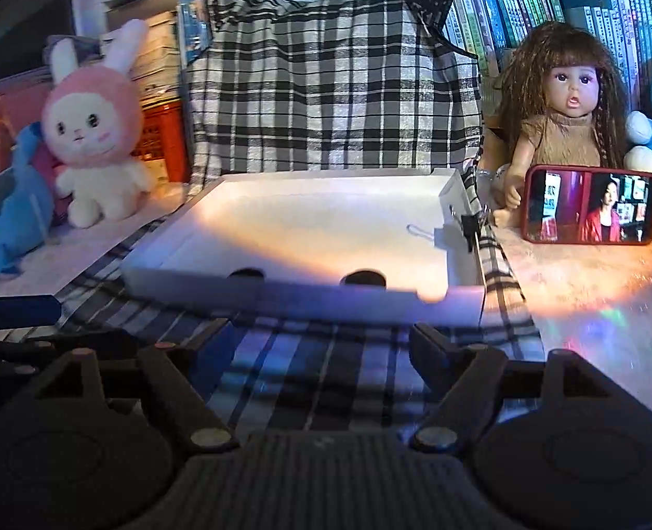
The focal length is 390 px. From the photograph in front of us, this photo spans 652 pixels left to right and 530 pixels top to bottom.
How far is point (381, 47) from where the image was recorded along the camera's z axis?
0.422 m

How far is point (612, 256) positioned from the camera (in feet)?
1.016

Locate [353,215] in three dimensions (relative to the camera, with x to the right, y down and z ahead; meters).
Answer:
(0.030, -0.054, 0.422)

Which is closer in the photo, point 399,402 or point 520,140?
point 399,402

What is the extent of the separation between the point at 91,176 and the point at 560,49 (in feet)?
2.067

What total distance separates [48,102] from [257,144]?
0.328 meters

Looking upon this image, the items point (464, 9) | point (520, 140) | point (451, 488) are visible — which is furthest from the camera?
point (464, 9)

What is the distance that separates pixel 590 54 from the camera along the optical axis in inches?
11.46

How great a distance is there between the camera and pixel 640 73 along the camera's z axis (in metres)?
0.364

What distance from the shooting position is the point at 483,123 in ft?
1.463

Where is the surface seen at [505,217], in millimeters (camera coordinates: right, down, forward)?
(187, -47, 371)

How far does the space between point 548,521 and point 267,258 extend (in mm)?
341

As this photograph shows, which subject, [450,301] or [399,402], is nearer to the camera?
[399,402]

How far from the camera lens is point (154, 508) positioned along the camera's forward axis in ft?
0.134

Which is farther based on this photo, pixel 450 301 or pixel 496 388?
pixel 450 301

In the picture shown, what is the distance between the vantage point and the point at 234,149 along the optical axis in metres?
0.495

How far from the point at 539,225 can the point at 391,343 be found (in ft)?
0.685

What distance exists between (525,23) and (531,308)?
42.5 cm

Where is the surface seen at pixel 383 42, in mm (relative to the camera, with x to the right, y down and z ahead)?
(71, -273, 419)

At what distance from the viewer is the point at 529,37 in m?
0.331

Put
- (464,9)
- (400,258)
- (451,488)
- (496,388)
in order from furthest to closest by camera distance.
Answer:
1. (464,9)
2. (400,258)
3. (496,388)
4. (451,488)

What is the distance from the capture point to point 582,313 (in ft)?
0.832

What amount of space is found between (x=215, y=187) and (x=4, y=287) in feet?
1.028
